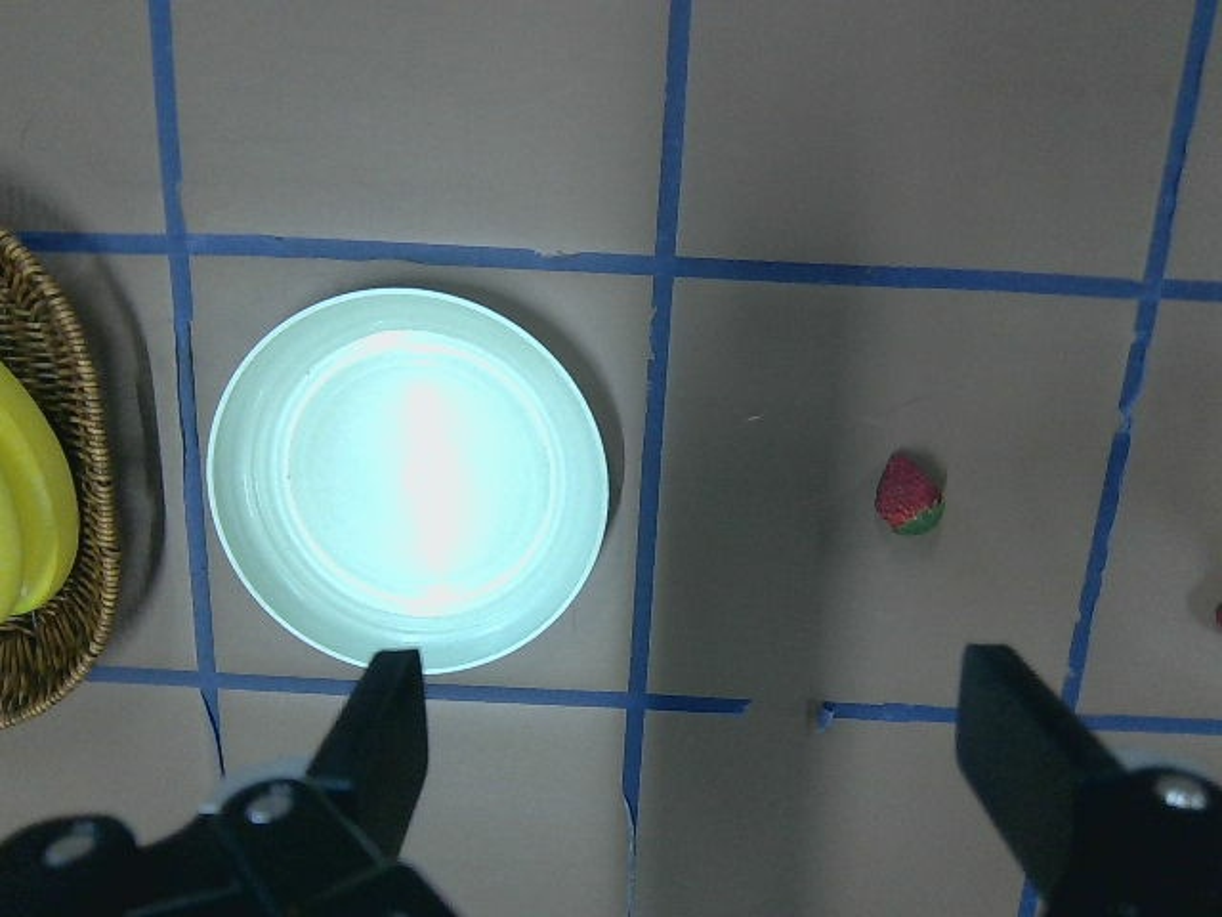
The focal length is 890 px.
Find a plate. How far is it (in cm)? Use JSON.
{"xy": [409, 459], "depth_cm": 45.6}
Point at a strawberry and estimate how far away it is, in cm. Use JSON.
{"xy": [909, 505], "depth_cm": 43.7}
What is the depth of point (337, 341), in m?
0.435
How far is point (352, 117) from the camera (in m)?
0.419
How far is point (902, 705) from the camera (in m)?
0.495
